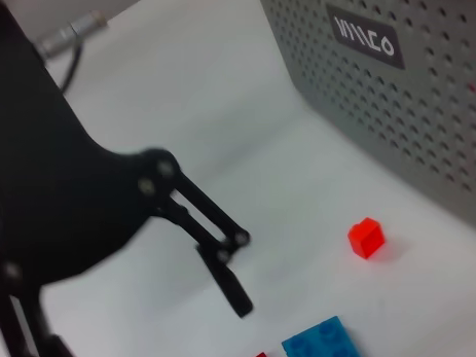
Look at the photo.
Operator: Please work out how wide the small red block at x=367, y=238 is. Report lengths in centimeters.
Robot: 1.9 centimeters.
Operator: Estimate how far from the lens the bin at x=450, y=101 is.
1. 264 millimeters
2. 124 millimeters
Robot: 1. 264 millimeters
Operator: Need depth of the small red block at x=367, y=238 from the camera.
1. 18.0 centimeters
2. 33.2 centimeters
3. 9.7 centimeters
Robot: 2. 33.2 centimeters
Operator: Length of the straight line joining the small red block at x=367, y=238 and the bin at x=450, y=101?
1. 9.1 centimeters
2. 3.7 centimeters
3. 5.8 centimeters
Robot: 1. 9.1 centimeters
